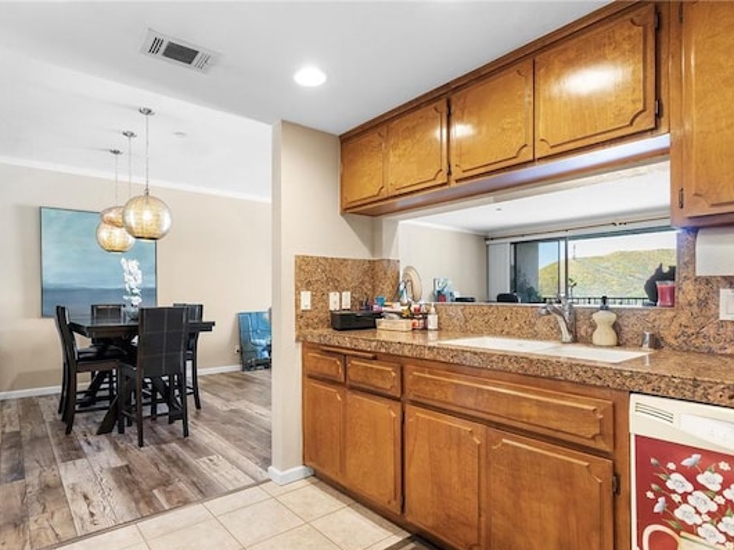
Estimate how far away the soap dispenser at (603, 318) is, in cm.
192.1
